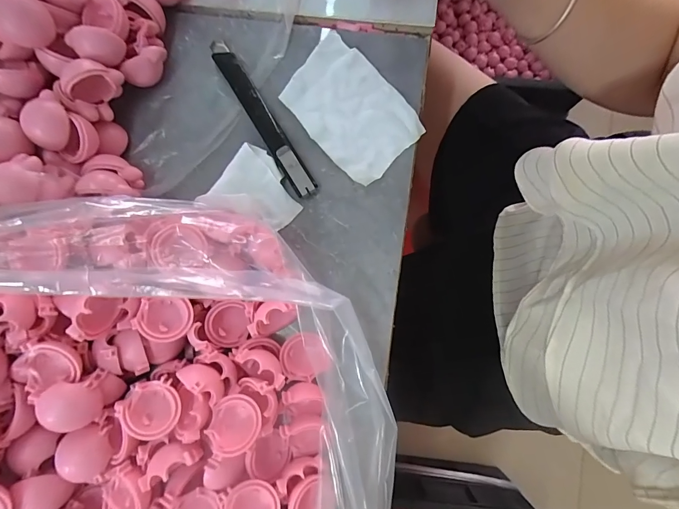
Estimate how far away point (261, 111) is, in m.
0.243
